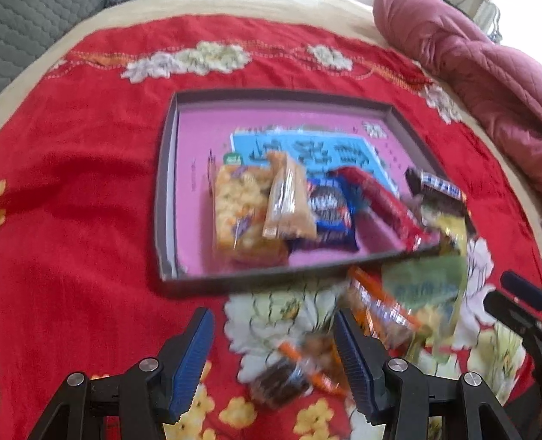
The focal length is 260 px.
<question>Which is farther away in this picture, point (114,135) or the small dark candy at pixel (282,380)?</question>
<answer>Point (114,135).</answer>
<question>How long would a straight line from the pale green packet at pixel (427,290) to point (162,269) be?</question>
<answer>0.21 m.</answer>
<question>Depth estimate for point (411,145), please.</question>
<answer>0.31 m.</answer>
<question>Is the gap between the camera and the yellow snack bag at pixel (241,213) smaller than 0.3 m? (Y/N)</question>
<answer>Y.</answer>
<question>Find the distance between the red flowered cloth at pixel (68,166) and point (290,289).</question>
<answer>0.24 m.</answer>
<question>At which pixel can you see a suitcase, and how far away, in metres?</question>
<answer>Not found.</answer>
